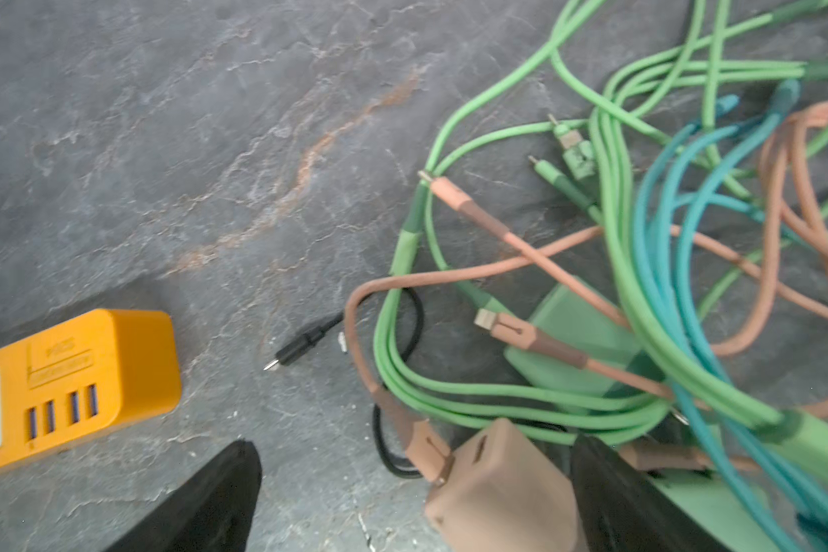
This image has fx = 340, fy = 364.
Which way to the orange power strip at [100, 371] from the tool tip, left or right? Easy: left.
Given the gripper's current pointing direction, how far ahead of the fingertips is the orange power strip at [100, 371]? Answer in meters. 0.049 m ahead.
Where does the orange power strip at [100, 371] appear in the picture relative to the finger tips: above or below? In the picture, the orange power strip at [100, 371] is above the finger tips.
